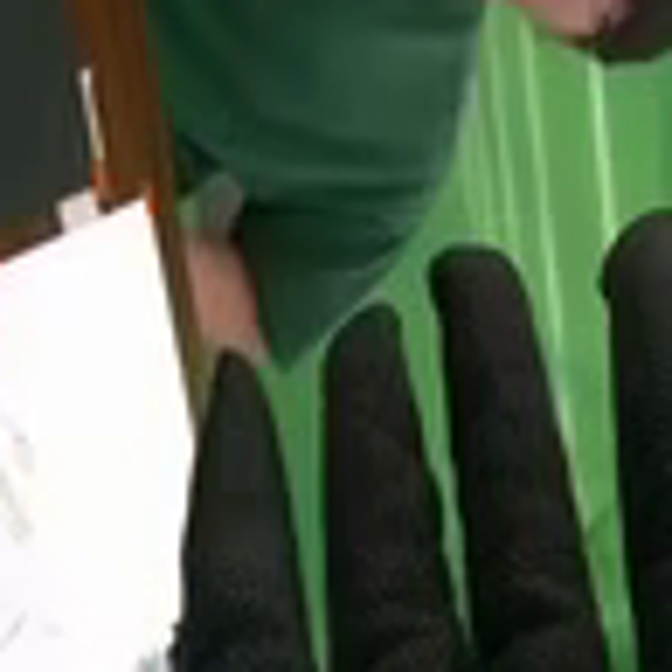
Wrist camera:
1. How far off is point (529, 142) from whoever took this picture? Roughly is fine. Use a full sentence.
The depth of point (529, 142) is 151 centimeters.
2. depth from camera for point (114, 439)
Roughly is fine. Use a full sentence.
In this image, the depth of point (114, 439) is roughly 39 centimeters.
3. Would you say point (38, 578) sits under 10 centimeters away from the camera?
no
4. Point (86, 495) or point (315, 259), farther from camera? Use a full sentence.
In terms of distance to the camera, between point (86, 495) and point (315, 259) the larger belongs to point (315, 259).
